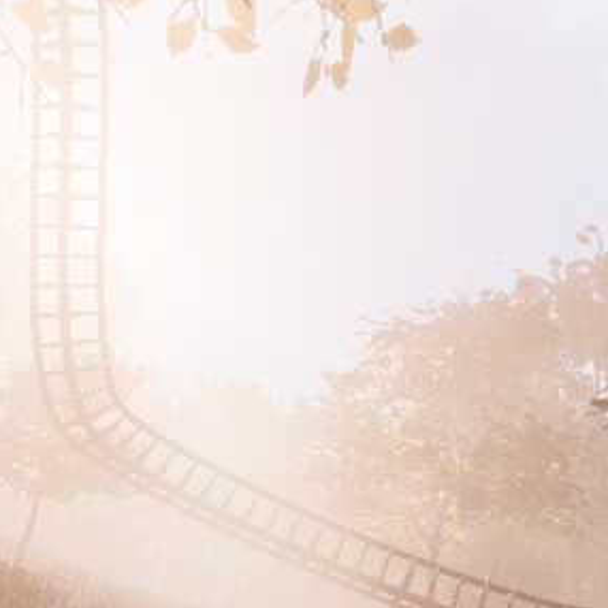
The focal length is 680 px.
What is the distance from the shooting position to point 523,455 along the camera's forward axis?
42.3 meters

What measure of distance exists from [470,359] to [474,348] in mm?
1115

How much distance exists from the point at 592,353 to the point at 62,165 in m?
52.0

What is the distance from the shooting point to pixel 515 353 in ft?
156

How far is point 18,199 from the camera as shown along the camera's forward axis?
42.6 m

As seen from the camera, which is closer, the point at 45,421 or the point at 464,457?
the point at 45,421

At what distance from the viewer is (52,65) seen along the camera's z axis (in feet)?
23.1

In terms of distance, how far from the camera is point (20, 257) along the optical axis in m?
40.4

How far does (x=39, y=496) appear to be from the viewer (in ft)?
103

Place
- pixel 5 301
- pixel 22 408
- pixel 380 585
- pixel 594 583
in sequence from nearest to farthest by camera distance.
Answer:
pixel 380 585 → pixel 22 408 → pixel 5 301 → pixel 594 583

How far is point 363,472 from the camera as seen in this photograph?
43880 millimetres

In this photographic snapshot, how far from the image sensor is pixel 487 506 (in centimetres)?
4158

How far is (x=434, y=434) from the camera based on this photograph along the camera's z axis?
1562 inches

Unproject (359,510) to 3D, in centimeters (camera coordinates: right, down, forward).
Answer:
(373, 1498, 4854)

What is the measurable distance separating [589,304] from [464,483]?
2534 centimetres

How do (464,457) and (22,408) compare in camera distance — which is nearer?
(22,408)

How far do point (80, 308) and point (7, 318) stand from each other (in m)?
24.3

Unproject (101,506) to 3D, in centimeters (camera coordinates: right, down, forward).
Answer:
(-1898, 1910, 6009)

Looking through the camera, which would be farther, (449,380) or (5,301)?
(449,380)

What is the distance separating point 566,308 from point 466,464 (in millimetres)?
25500

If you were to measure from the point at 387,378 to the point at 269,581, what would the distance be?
29059mm

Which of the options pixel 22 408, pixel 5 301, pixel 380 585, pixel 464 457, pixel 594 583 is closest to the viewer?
pixel 380 585

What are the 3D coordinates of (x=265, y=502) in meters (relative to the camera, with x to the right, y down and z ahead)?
(-4.61, 22.91, 76.07)
